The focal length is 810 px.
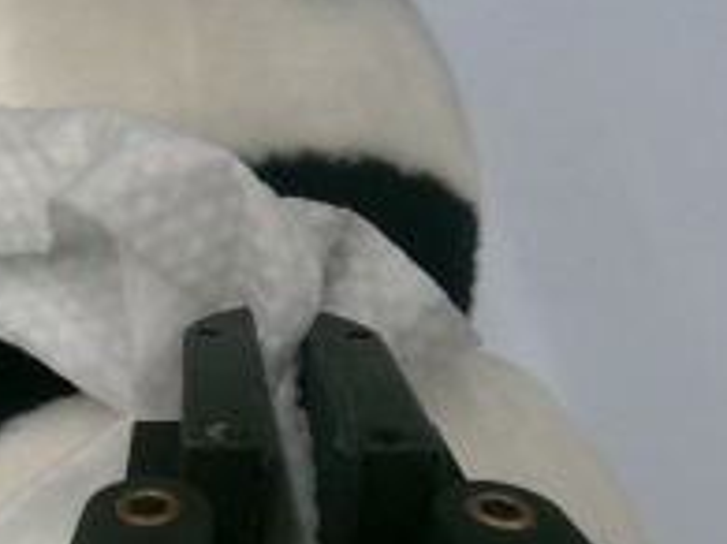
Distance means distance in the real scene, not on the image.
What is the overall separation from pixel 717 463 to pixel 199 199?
8.02 inches

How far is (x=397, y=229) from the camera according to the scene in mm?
147

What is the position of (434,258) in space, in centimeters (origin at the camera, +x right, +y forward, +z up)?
(1.2, 15.2, 0.2)

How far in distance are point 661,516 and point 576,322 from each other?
0.200 ft

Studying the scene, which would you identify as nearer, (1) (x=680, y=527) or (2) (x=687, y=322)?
(1) (x=680, y=527)

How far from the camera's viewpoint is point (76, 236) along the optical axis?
9.3cm

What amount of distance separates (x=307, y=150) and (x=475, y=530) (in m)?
0.082

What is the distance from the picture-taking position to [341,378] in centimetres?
8.8

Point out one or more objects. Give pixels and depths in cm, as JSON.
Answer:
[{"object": "wet wipe", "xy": [91, 244], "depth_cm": 9.4}]

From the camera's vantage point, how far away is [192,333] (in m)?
0.094

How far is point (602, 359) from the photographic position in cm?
26.0

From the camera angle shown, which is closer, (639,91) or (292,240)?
(292,240)

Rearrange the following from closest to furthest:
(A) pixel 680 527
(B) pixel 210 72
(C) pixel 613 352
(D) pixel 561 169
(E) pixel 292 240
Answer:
(E) pixel 292 240
(B) pixel 210 72
(A) pixel 680 527
(C) pixel 613 352
(D) pixel 561 169

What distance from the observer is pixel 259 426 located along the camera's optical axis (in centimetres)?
7.6

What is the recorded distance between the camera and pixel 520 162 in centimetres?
29.7

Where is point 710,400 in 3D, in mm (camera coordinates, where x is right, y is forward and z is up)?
(99, 261, -38)

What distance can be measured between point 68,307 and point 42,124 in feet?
0.115

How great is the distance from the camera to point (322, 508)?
0.083 m
